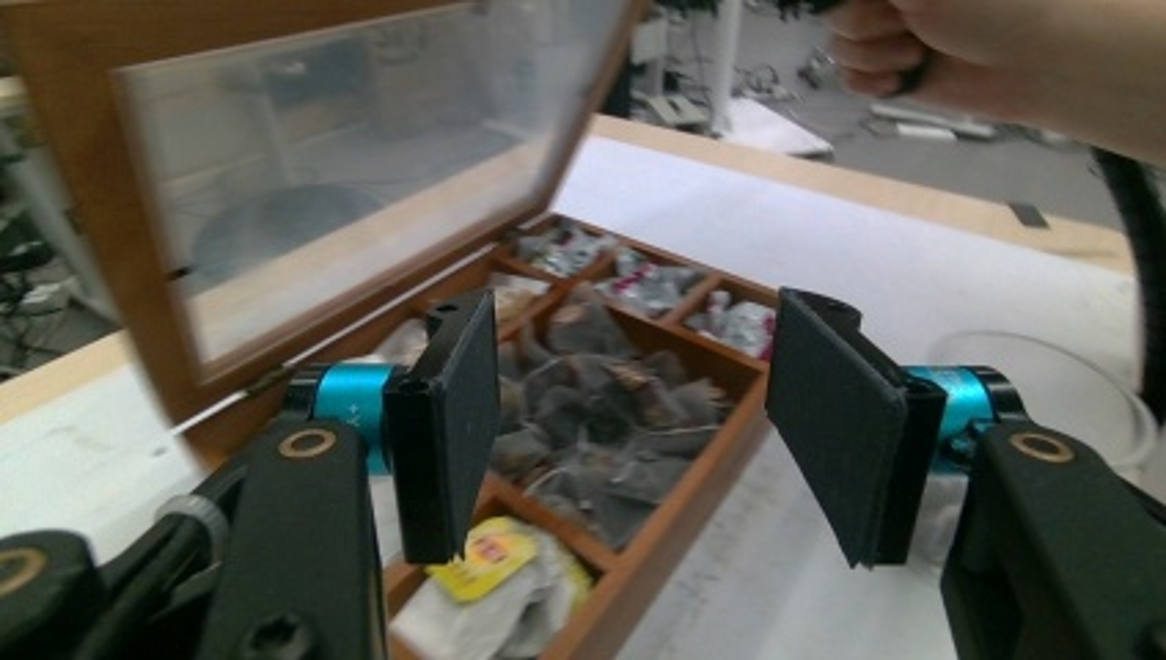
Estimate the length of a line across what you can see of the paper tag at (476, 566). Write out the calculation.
True span: about 3.3 cm
Opposite edges: (447, 591), (521, 529)
Apparent span = sqrt((521 - 447)^2 + (591 - 529)^2) = 97 px
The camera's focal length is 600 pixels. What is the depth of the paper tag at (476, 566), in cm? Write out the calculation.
Distance = focal length * true span / apparent span = 600 * 3.3 / 97 = 20.4 cm
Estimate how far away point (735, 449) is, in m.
0.262
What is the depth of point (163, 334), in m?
0.213
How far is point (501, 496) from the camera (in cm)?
22.8
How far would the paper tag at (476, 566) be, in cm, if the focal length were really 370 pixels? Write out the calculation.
Distance = focal length * true span / apparent span = 370 * 3.3 / 97 = 12.6 cm
